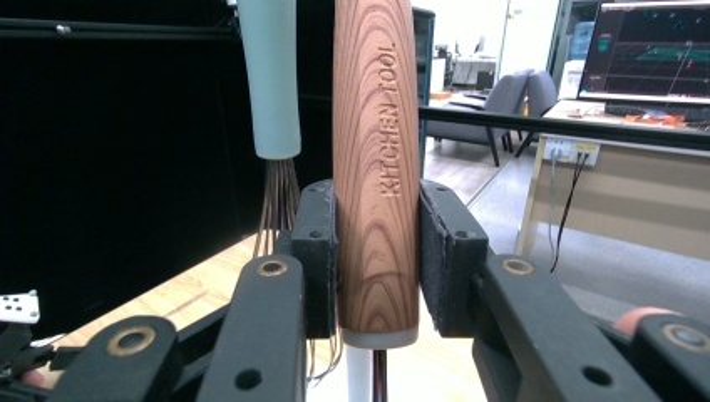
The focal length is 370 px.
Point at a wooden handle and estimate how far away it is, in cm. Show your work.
Pixel: (375, 134)
Edge pixels: (334, 174), (417, 174)
Size in pixels = 417 - 334 = 83 px
Actual size ≈ 2.2 cm
Depth = focal length · actual size / size in pixels = 370 · 2.2 / 83 = 9.8 cm
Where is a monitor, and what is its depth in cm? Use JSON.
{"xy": [647, 66], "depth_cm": 135.9}
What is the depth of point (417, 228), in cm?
9.5
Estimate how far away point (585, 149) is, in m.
1.278
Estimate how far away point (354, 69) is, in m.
0.094
